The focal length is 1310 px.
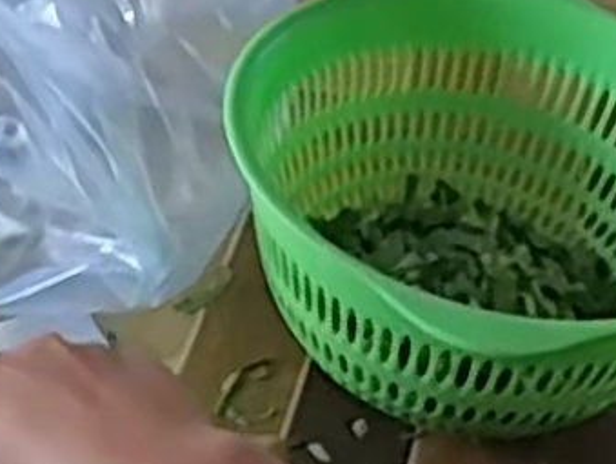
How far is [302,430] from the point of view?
573 mm

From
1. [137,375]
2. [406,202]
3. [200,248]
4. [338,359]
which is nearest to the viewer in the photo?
[137,375]

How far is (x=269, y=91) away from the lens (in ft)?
1.81

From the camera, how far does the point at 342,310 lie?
0.51m

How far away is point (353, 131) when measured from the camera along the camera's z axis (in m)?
0.65

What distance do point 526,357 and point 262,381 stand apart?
14.1 centimetres

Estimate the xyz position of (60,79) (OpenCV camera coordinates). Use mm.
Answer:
(-103, -64, 537)

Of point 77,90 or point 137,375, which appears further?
point 77,90

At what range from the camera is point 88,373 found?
1.376 ft

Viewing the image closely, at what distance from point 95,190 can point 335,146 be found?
0.493ft

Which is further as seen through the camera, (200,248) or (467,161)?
(467,161)

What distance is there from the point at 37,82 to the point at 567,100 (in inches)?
10.11

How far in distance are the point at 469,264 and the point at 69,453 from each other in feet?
0.71

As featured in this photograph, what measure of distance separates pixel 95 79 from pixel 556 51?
0.23 meters

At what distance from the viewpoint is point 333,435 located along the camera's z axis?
0.57m

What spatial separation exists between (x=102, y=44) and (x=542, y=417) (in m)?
0.24

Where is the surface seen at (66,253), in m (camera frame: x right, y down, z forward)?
(-0.111, 0.010, 0.597)

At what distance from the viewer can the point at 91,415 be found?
40.5cm

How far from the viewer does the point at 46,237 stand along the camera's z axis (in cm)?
60.7

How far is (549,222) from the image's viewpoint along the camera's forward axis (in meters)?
0.66

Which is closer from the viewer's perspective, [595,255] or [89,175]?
[89,175]

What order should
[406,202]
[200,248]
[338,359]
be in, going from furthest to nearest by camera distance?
[406,202]
[200,248]
[338,359]

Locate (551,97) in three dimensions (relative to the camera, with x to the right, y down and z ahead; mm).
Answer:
(116, -65, 635)
